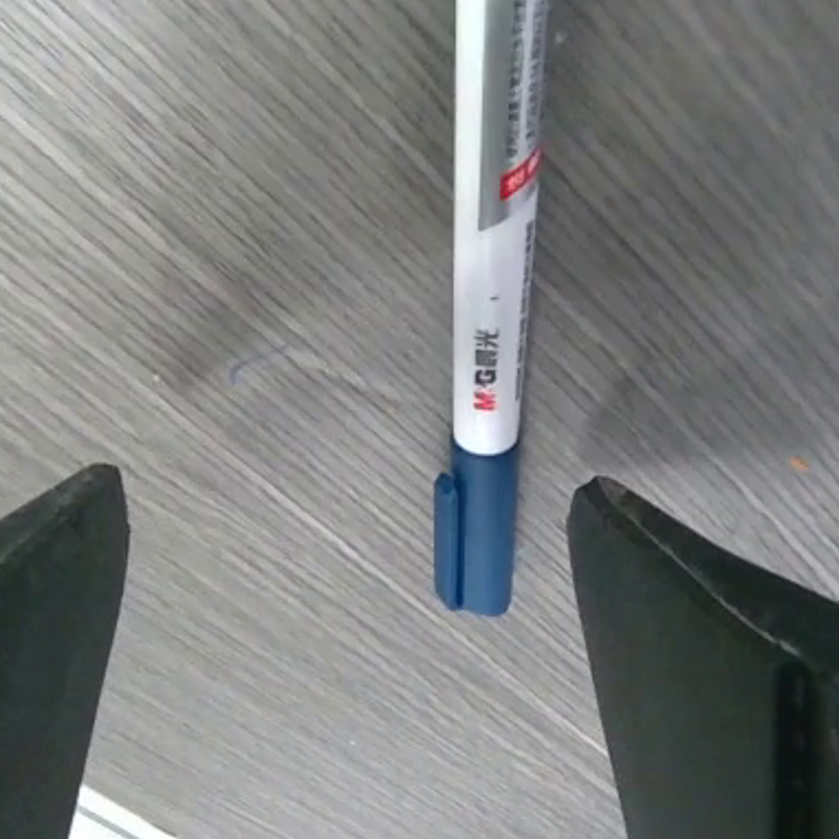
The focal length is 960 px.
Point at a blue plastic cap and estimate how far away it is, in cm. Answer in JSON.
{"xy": [476, 489], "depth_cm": 15.9}
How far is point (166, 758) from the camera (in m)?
0.265
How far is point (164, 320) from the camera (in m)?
0.154
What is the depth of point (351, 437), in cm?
16.4
